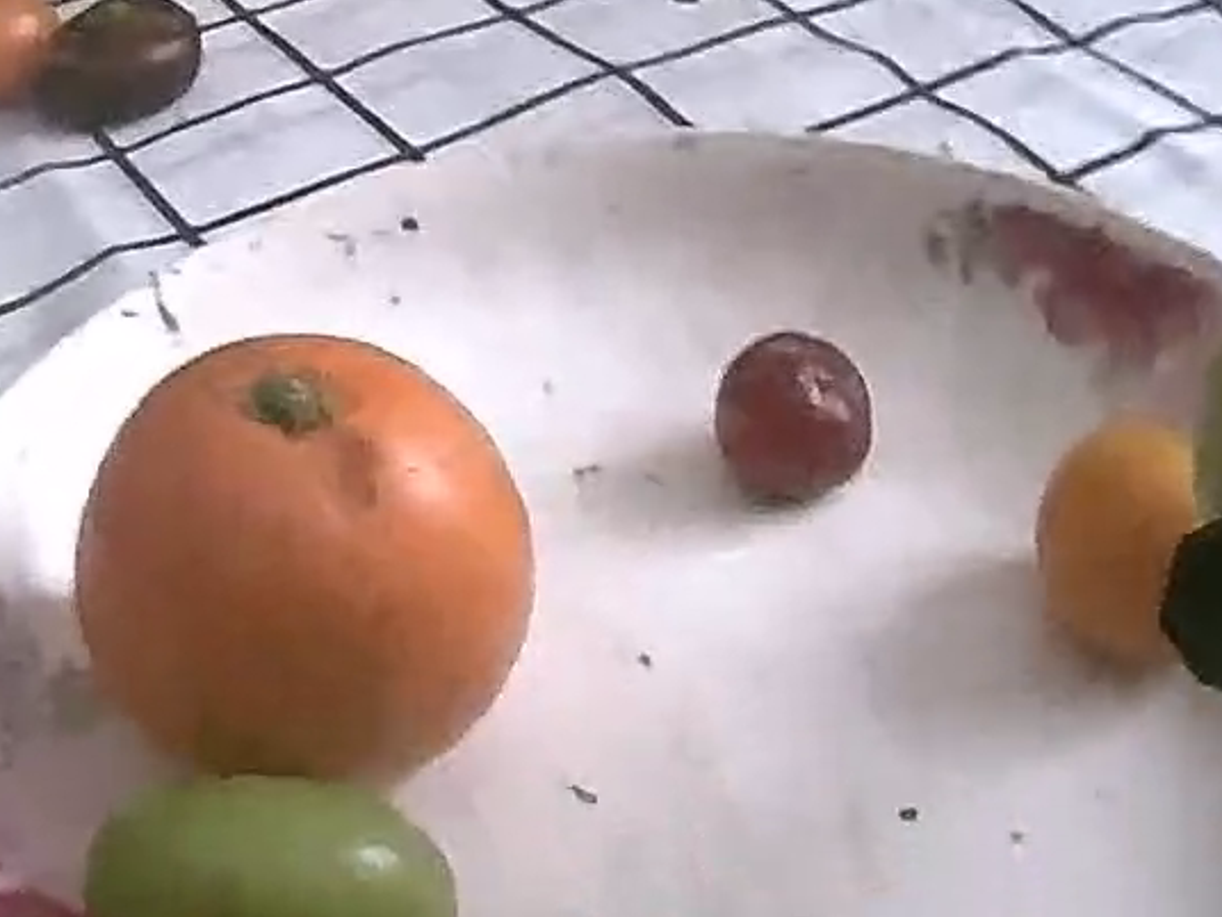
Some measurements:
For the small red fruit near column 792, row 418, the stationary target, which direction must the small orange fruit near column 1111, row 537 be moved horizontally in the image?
Left
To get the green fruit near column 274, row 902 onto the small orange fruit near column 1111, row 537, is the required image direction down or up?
Up
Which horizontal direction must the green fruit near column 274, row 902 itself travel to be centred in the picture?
Right
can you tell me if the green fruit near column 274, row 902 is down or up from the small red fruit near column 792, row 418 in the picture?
Down
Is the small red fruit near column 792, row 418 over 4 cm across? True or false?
False
